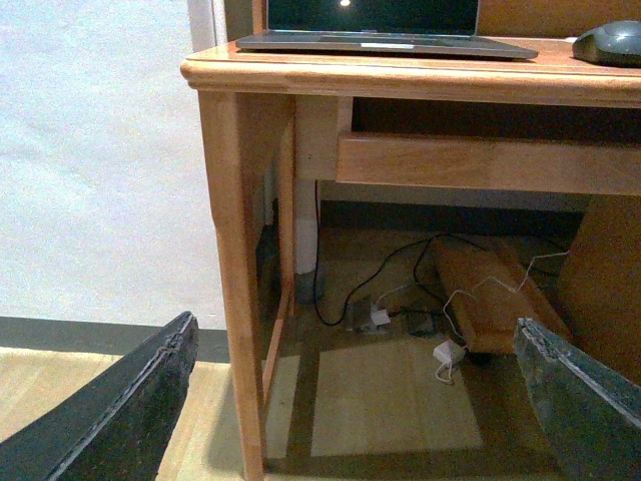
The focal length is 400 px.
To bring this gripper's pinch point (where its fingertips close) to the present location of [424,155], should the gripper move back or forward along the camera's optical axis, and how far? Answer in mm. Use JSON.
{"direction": "forward", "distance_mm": 266}

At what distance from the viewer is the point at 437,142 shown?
0.361 metres

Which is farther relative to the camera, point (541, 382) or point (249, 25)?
point (249, 25)

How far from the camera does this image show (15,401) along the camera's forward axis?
857 millimetres

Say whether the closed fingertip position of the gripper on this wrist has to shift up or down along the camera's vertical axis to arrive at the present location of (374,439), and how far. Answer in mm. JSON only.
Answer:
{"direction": "down", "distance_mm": 374}

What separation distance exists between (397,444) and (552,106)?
0.692 meters

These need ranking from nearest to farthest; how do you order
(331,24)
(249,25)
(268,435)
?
1. (331,24)
2. (249,25)
3. (268,435)

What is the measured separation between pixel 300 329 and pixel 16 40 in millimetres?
815

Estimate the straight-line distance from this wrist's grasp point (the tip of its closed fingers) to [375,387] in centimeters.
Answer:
87.9

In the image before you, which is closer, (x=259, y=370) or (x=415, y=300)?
(x=259, y=370)

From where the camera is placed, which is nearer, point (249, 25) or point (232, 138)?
point (232, 138)

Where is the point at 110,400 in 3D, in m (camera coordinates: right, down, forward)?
(-0.036, 0.027, 0.069)

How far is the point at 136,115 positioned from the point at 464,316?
832 millimetres

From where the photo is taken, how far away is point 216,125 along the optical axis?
1.230 feet

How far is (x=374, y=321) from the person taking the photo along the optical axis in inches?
42.45

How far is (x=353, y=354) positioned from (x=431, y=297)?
32.5cm

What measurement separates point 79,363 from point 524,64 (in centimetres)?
105.4

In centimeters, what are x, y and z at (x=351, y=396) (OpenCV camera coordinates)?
(7.0, 33.8, 89.9)

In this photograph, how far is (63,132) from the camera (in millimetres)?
669

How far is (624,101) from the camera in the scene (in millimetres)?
328

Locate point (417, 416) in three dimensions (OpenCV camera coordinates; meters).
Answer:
(0.210, 0.367, 0.860)

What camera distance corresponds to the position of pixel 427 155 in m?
0.368

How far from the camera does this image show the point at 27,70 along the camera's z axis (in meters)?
0.620

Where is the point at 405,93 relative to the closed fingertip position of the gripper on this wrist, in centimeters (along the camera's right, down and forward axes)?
(6.3, -14.9, 23.3)

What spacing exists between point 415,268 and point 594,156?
946mm

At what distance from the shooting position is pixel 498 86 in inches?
12.82

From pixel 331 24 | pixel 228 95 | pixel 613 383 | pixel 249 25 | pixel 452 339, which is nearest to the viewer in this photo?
pixel 613 383
